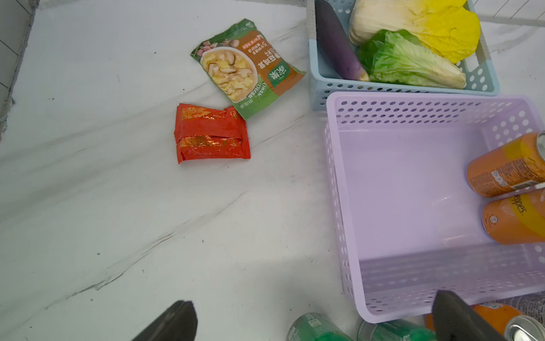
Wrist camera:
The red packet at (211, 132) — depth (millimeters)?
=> 336
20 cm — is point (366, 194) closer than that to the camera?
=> nope
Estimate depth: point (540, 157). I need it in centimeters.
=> 25.7
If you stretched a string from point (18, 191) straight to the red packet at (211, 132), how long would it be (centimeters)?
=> 23.2
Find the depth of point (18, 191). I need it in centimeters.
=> 31.9
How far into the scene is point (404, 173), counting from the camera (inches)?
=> 14.2
